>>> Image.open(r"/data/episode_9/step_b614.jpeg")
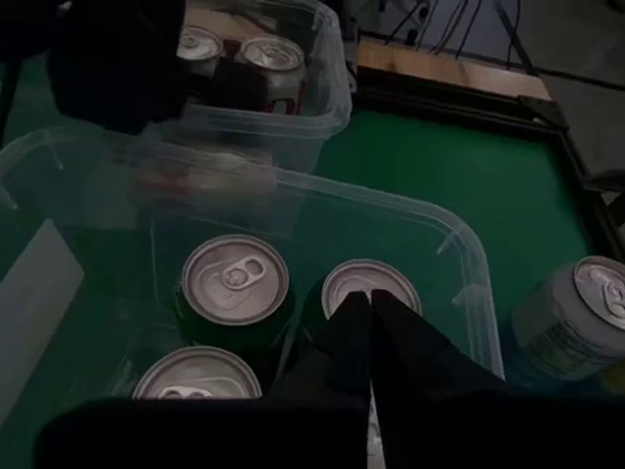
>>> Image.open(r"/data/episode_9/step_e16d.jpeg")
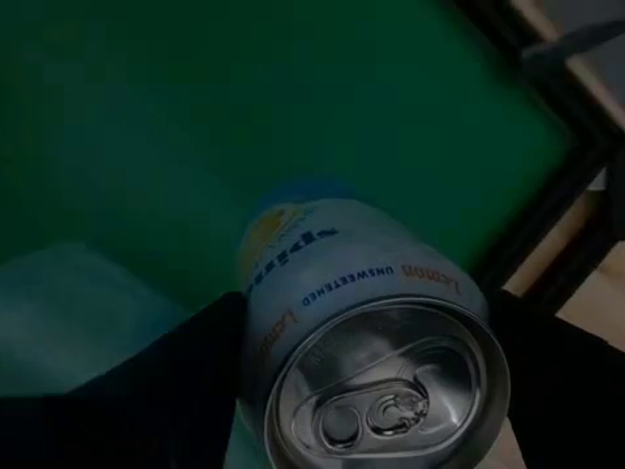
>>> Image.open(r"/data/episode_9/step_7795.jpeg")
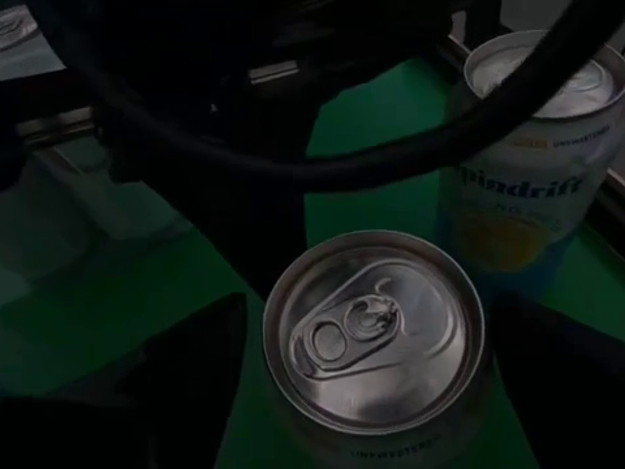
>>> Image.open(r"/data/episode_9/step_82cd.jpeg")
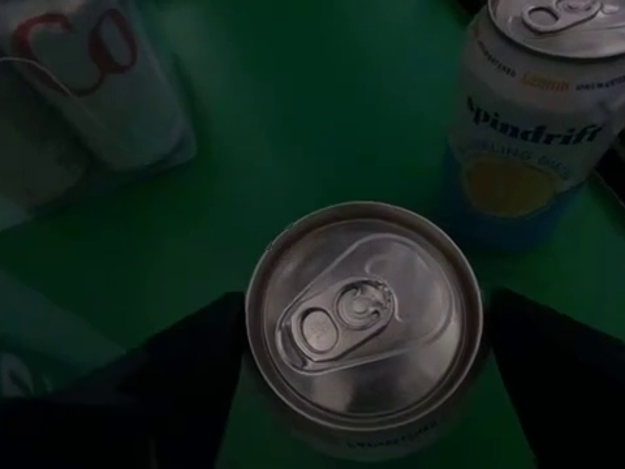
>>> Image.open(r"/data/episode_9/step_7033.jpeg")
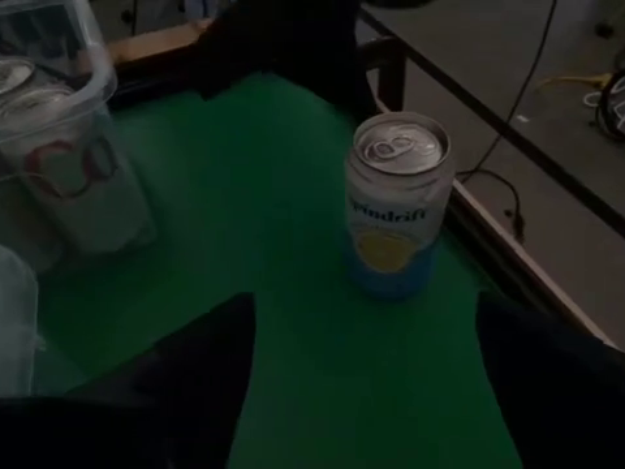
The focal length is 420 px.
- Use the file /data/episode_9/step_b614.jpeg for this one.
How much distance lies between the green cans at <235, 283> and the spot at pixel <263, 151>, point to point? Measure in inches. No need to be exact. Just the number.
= 5
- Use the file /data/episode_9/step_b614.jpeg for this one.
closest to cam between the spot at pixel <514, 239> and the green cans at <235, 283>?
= green cans at <235, 283>
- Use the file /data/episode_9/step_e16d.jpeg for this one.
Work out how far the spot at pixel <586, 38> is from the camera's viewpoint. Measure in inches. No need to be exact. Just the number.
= 11
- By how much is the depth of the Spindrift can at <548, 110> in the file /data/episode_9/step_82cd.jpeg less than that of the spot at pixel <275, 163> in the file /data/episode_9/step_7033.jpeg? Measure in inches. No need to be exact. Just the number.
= 11
